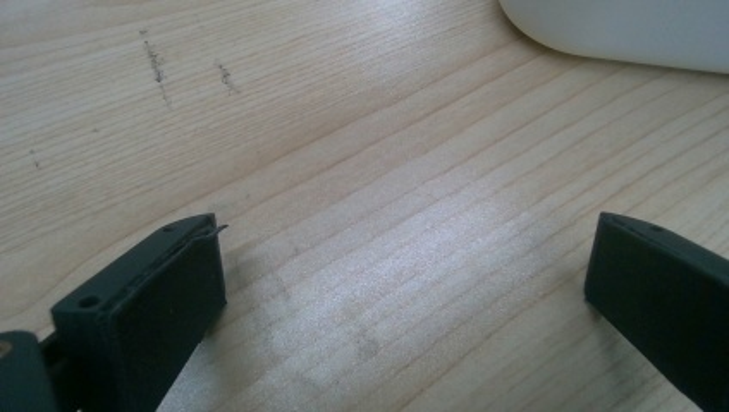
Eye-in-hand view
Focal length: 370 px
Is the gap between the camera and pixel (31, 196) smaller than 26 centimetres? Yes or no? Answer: Yes.
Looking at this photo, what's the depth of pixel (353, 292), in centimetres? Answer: 9.7 centimetres.
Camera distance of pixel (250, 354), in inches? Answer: 3.5 inches.
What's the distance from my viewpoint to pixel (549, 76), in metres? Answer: 0.129 metres.
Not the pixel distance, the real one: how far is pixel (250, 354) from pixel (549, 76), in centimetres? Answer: 12.9 centimetres.
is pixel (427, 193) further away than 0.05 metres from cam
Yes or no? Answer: Yes.
